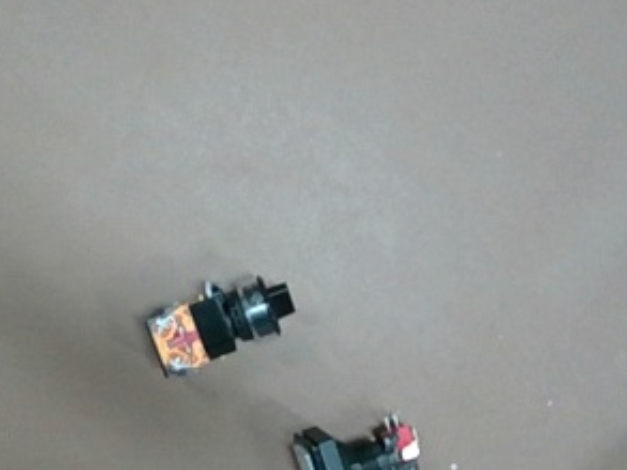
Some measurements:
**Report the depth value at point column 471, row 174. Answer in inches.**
I'd say 18.8 in.

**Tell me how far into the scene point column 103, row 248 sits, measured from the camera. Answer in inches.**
It's about 17.6 in away.

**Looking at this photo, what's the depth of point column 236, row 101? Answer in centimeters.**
Looks like 45.7 cm.

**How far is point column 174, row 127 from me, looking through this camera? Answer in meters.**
0.452 m, roughly.

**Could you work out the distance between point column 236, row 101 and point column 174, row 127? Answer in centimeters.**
~3.7 cm

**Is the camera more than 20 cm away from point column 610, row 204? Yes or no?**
Yes.

